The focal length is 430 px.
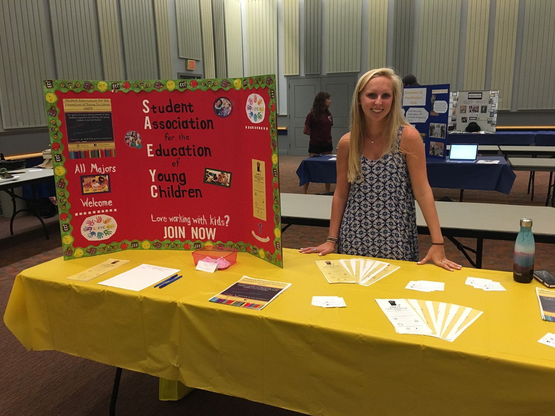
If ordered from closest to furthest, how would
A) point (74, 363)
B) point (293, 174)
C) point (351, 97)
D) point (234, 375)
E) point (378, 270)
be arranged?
point (234, 375)
point (378, 270)
point (74, 363)
point (293, 174)
point (351, 97)

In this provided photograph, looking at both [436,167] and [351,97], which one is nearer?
[436,167]

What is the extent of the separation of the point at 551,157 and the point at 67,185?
7.05 m

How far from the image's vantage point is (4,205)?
20.0 ft

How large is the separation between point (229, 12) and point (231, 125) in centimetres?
1135

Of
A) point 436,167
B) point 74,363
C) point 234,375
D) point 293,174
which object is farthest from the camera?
point 293,174

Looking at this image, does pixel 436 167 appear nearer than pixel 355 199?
No

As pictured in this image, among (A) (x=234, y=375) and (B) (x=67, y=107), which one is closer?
(A) (x=234, y=375)

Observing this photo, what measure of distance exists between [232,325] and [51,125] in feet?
3.74

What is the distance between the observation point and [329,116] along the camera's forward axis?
22.7 ft

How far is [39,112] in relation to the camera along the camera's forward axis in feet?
22.9

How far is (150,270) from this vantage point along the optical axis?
1.71 meters

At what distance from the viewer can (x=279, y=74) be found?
40.3 feet

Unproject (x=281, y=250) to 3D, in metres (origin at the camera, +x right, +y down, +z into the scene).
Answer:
(0.01, 0.17, 1.69)

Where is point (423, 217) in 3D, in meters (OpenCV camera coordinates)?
(0.93, 0.06, 2.72)

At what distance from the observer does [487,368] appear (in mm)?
1042

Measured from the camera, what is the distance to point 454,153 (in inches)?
200

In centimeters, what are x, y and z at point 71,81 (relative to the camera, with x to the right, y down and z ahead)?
(-86, -53, 177)

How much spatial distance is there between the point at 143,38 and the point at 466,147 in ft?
22.8

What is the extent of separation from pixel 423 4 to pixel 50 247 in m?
9.84

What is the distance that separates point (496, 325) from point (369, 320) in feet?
1.14

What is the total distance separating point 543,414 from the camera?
1.01 m

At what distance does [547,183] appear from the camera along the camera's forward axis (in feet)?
25.0
